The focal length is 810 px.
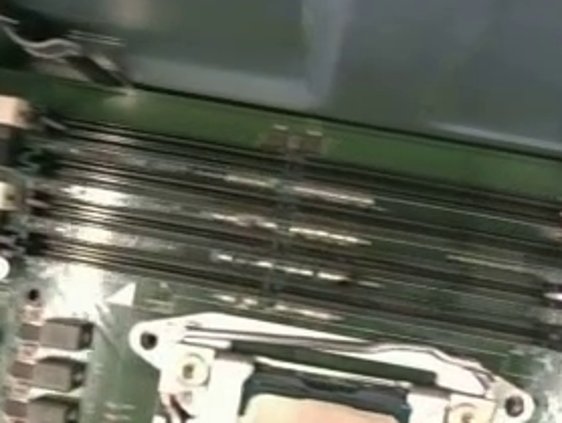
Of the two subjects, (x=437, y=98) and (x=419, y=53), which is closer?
(x=419, y=53)

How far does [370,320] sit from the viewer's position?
0.202 metres

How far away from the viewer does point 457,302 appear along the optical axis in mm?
202

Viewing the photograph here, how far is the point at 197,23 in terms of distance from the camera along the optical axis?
6.40 inches

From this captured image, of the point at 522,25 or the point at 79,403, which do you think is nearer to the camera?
the point at 522,25

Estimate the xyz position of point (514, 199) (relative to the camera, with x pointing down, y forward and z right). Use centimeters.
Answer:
(-0.3, 20.3, 5.8)

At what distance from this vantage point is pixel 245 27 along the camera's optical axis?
0.158 meters

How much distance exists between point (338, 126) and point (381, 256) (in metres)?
0.034

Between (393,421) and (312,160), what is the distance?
0.068 meters

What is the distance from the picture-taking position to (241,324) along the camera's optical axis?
20.2cm

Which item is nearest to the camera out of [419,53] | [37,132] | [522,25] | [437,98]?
[522,25]

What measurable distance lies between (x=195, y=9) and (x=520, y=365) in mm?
118

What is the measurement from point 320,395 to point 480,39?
0.323 ft

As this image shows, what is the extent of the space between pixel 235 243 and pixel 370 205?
35mm

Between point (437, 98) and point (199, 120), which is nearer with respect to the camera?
point (437, 98)

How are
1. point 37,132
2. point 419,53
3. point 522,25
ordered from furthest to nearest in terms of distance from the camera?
point 37,132 > point 419,53 > point 522,25

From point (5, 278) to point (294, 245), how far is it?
2.95 inches

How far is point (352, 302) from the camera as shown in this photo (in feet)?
0.663

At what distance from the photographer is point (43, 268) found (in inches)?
8.07

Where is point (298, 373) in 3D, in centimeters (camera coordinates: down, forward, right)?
(4.0, 19.8, 0.4)

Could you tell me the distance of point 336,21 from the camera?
140mm

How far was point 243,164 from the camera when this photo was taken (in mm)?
205

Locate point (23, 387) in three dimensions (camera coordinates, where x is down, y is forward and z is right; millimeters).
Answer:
(46, 203, -67)
